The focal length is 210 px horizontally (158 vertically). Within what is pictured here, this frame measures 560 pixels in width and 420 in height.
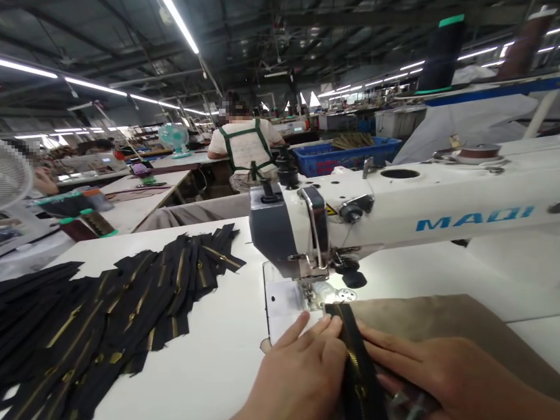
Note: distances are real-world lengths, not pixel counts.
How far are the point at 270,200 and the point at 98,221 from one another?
0.792 metres

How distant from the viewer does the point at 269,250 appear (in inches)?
7.41

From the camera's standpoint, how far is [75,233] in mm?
618

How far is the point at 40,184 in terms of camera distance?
1609mm

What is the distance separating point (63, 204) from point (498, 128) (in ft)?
5.651

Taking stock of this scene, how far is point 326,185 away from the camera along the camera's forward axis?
187mm

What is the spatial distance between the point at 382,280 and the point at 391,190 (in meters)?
0.226

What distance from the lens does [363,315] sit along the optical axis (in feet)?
0.855

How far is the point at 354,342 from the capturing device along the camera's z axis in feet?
0.757

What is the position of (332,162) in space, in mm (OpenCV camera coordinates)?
(362, -429, 1466)

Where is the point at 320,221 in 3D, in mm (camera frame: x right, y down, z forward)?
(27, 10, 141)

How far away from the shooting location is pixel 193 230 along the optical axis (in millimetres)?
527

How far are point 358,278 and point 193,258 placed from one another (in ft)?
1.031

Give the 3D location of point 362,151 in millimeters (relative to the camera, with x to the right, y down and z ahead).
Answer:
(564, -531, 1471)

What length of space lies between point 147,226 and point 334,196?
798 millimetres

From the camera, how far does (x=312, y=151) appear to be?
5.783 ft

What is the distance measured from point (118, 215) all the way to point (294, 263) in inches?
39.31

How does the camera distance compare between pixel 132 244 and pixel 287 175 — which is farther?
pixel 132 244

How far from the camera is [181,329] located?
0.278 meters
